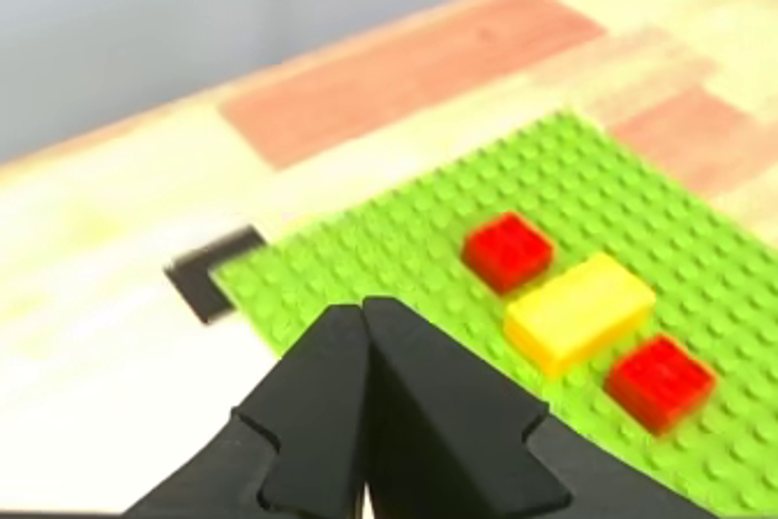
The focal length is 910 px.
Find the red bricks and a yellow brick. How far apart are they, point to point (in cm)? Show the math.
Red bricks: at (506, 245), depth ≈ 44.4 cm
Yellow brick: at (575, 310), depth ≈ 41.4 cm
Offset across the image ≈ 3.6 cm
Depth offset = 44.4 − 41.4 = 3.0 cm
Straight-line distance = √(offset across the image² + depth offset²) = √(3.6² + 3.0²) = 4.7 cm
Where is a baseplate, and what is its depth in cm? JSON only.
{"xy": [776, 305], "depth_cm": 44.3}
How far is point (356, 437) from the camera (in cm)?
7.1
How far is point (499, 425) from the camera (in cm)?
7.1
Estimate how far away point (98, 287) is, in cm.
45.8
